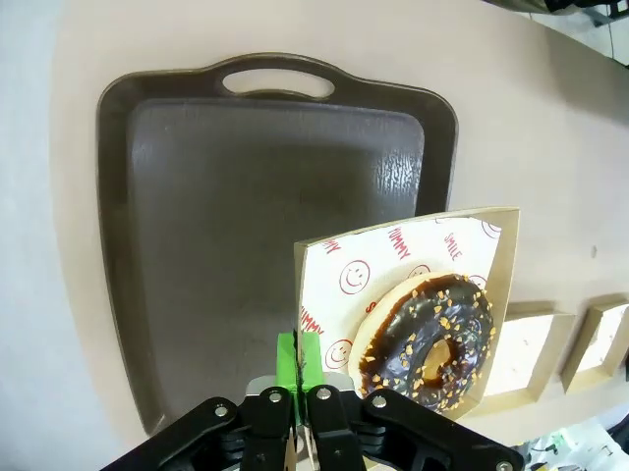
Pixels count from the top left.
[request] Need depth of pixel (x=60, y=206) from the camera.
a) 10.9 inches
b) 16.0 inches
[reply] a) 10.9 inches
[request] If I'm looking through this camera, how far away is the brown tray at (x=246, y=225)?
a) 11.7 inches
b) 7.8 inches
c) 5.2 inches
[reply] a) 11.7 inches
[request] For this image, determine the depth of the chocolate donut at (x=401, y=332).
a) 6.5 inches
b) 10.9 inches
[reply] a) 6.5 inches
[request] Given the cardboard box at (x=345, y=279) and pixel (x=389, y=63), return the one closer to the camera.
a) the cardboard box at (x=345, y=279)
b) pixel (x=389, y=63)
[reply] a) the cardboard box at (x=345, y=279)
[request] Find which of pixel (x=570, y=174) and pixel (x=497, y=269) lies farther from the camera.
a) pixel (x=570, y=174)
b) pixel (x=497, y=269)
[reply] a) pixel (x=570, y=174)
